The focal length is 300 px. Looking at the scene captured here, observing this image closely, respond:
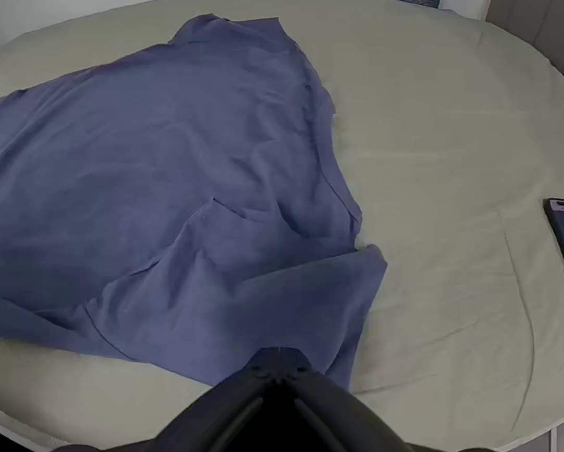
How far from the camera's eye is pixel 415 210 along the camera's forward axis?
0.889 feet

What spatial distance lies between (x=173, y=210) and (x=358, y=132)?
0.733 ft

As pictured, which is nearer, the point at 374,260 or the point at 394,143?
the point at 374,260

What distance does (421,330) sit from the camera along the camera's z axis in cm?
20.9

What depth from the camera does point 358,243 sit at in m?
0.252

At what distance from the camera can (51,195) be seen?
274 millimetres

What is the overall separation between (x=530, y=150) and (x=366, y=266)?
352mm

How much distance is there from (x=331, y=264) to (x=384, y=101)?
0.883ft

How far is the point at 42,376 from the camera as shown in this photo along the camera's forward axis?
7.13 inches

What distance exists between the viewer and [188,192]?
273mm

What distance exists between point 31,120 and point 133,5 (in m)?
0.786

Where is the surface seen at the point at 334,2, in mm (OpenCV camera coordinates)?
(152, -647, 690)

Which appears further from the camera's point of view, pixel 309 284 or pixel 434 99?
pixel 434 99

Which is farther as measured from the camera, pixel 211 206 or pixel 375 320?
pixel 211 206

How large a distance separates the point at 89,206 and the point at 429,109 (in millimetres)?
442

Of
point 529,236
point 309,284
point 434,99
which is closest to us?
point 309,284

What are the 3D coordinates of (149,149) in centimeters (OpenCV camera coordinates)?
(-15.2, -8.7, 31.0)

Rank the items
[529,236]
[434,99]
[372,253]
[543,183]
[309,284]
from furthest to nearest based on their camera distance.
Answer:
1. [434,99]
2. [543,183]
3. [529,236]
4. [372,253]
5. [309,284]

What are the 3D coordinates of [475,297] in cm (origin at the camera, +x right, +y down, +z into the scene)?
(17.2, 6.4, 22.2)

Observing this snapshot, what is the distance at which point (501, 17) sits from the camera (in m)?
0.669

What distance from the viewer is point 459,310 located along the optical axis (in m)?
0.217

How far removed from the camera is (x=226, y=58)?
0.420 meters

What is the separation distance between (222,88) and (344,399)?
398mm
